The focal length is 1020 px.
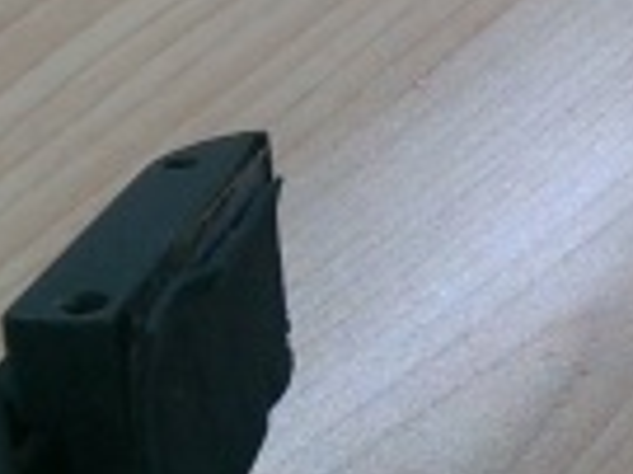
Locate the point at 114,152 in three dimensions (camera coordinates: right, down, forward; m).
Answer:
(-0.034, -0.015, 0.188)

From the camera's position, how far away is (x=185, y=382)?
86 mm

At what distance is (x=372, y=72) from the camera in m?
0.190

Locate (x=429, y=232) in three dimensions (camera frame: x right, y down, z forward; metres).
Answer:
(0.019, -0.001, 0.173)

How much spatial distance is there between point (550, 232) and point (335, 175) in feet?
0.127

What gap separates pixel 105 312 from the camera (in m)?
0.077

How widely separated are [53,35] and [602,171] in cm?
10.5

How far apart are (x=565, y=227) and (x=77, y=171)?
84mm

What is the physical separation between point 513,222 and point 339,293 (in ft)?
0.103

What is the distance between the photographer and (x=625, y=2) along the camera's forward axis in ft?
0.630

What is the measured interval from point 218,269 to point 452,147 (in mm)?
97

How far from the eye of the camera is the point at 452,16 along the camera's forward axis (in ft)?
0.639

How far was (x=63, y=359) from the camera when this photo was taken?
0.256 feet

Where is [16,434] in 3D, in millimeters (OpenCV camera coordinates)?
(-21, 14, 80)

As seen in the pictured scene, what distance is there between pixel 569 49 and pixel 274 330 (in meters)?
0.107

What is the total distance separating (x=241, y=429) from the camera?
9.8 centimetres

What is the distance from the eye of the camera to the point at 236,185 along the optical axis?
0.324 ft

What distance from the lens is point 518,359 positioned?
0.160m
